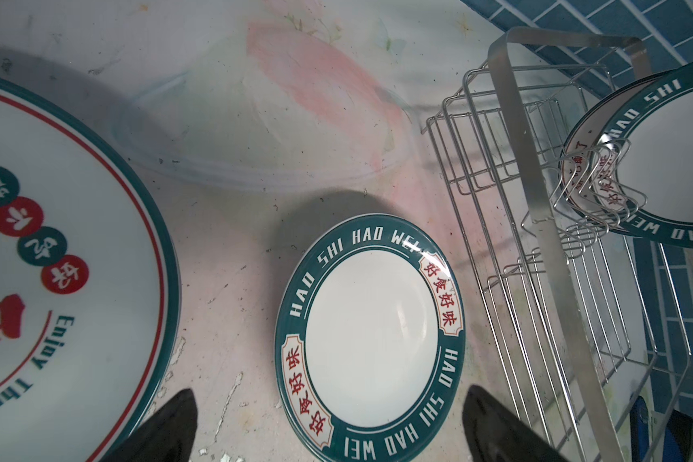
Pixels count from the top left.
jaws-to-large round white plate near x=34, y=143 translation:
left 14 centimeters; up 7 centimeters; forward 8 centimeters
